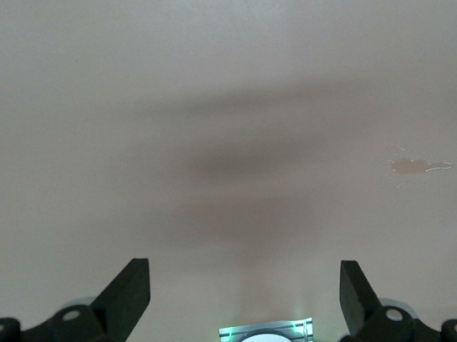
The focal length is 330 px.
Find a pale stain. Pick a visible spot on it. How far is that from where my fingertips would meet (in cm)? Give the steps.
Where the fingertips would meet: at (246, 267), depth ≈ 16.4 cm
Pale stain: at (406, 166), depth ≈ 57.2 cm
Ahead = object depth - fingertip depth = 57.2 - 16.4 = 40.8 cm
Right of the fingertips ≈ 25.8 cm
Down from the fingertips ≈ -2.5 cm
Straight-line distance = √(ahead² + right² + down²) = √(40.8² + 25.8² + (-2.5)²) = 48.3 cm
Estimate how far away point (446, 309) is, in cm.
69.4
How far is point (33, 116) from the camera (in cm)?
49.6
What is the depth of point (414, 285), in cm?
66.5
